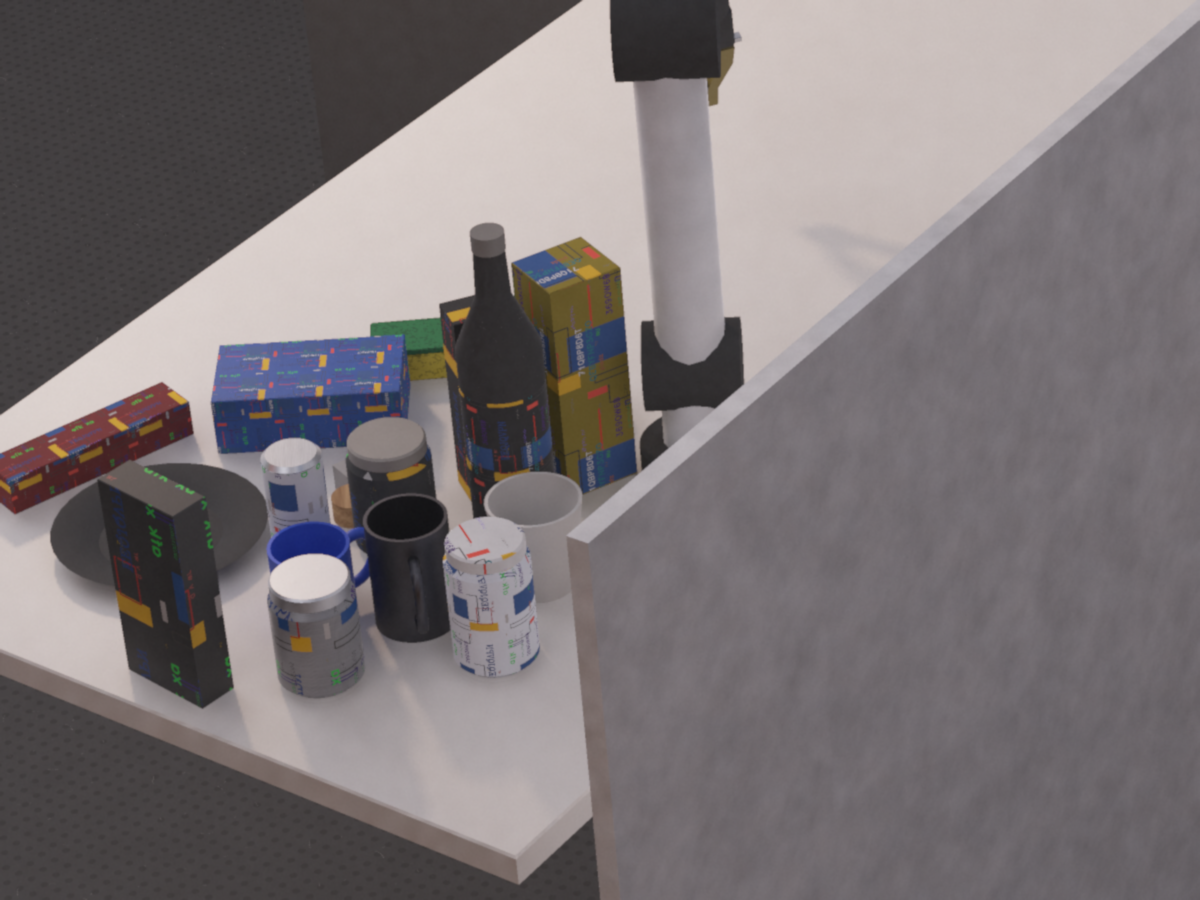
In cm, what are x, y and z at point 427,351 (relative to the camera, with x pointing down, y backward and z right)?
(-9.2, -398.4, -16.1)

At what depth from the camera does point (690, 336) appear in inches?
146.56

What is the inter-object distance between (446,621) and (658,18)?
55.3cm

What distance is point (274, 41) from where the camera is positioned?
620.2cm

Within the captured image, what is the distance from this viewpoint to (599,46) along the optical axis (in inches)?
178.33

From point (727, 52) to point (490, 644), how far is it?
0.828 metres

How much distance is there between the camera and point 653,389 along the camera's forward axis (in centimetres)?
375.1

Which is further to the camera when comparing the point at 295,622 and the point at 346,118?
the point at 346,118

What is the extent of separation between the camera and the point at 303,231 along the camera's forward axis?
13.944ft

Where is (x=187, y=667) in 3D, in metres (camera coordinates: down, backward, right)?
(0.183, -3.581, -0.347)

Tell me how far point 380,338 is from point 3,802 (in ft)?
3.381

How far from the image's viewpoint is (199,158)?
19.448 feet

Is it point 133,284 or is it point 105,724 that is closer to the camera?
point 105,724

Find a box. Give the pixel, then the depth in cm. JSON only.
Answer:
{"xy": [306, 390], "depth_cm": 389.4}

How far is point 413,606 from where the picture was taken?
11.918 feet

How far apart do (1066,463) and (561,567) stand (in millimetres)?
467

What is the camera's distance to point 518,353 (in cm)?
366.3

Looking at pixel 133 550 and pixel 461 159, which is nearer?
pixel 133 550
